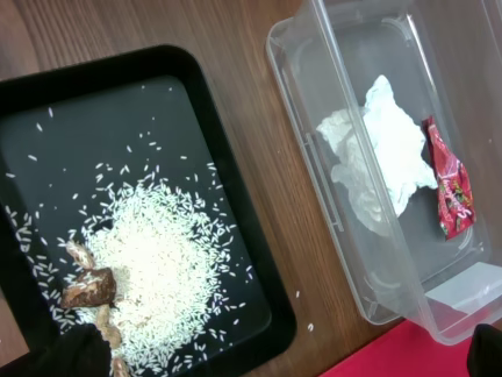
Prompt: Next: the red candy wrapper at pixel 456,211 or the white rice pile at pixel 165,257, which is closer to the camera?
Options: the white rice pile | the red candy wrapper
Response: the white rice pile

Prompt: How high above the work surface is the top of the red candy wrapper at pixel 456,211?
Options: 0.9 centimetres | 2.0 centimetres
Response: 2.0 centimetres

